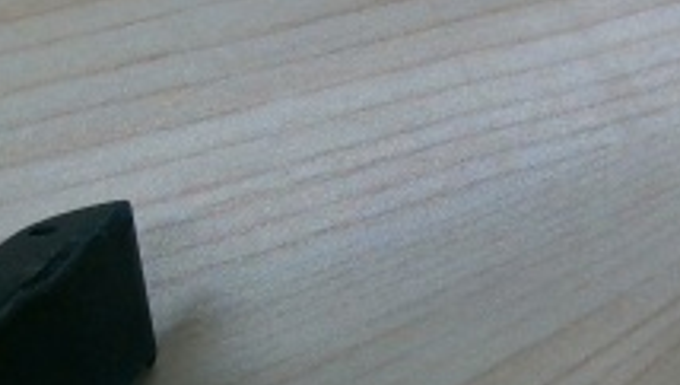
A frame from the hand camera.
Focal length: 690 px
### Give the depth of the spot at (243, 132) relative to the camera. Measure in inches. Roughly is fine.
5

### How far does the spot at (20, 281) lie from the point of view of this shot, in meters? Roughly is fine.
0.07

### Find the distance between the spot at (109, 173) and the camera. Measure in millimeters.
118

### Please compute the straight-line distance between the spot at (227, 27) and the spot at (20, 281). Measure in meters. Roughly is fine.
0.07

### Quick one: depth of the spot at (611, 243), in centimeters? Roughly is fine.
10

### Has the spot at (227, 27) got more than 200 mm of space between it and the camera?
No

